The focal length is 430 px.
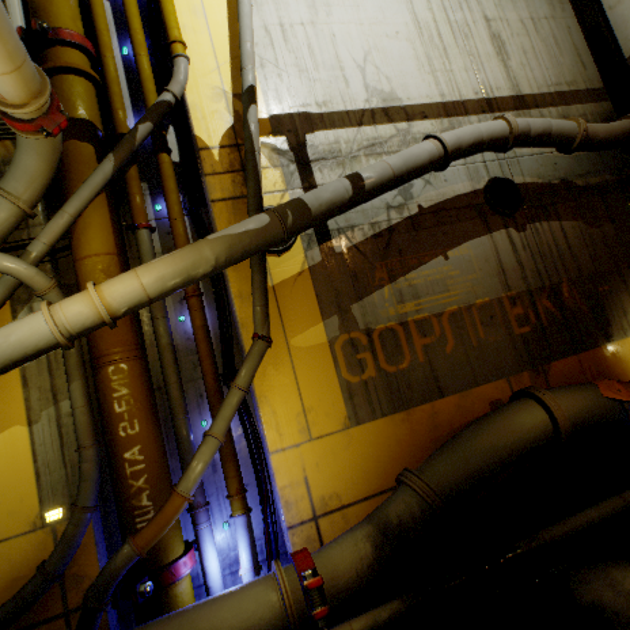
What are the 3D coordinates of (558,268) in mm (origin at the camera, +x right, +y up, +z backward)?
(4783, 940, -8486)

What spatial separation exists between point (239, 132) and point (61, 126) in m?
3.00

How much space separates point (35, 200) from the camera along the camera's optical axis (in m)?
5.78

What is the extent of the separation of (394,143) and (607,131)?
12.8 ft

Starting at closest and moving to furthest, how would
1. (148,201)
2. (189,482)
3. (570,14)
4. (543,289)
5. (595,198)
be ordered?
(189,482)
(148,201)
(543,289)
(595,198)
(570,14)

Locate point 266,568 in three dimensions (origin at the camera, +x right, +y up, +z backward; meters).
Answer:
(-0.72, -3.74, -6.76)

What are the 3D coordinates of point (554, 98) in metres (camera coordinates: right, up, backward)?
(5.28, 4.78, -9.24)

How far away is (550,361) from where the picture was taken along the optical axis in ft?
26.5

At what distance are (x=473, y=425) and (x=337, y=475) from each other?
2150 mm

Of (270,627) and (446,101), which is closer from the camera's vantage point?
(270,627)

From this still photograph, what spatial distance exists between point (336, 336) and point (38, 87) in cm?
507

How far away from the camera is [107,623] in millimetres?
5775

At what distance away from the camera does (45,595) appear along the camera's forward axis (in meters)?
5.65

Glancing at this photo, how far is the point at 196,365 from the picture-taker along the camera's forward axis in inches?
273

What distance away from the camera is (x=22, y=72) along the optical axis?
4.23 m

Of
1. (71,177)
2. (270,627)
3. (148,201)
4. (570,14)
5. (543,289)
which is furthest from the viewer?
(570,14)

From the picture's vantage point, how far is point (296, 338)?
6.95 metres

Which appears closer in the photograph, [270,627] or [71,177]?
[270,627]

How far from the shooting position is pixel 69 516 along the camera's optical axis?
584 cm

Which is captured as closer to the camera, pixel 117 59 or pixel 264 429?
pixel 264 429

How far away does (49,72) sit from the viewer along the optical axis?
20.9 ft

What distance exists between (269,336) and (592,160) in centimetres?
811

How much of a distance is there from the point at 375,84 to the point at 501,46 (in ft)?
11.1
